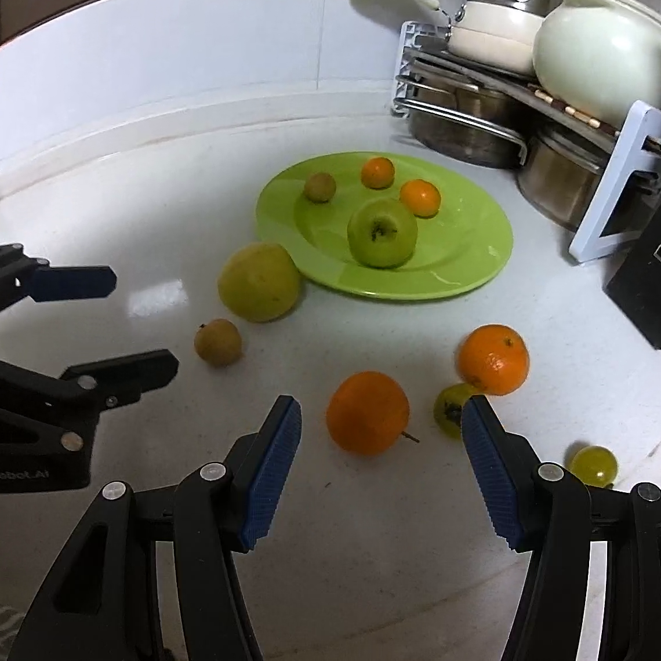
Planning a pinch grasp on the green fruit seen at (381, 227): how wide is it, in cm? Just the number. 4.8
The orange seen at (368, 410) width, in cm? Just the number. 3.5
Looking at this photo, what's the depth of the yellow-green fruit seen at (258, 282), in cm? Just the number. 19.4
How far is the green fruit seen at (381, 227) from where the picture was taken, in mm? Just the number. 236
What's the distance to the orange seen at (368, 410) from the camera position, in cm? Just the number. 15.4
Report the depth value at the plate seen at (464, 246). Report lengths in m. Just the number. 0.291
